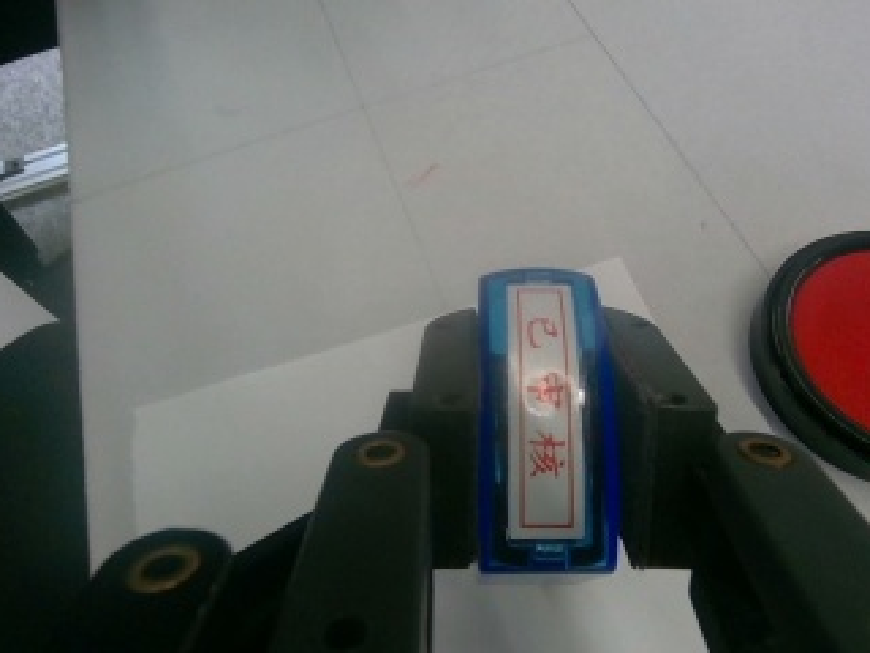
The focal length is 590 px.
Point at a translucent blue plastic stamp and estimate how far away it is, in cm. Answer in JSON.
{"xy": [545, 414], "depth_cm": 8.4}
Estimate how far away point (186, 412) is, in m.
0.17
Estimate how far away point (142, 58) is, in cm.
23.4
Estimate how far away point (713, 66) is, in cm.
21.3
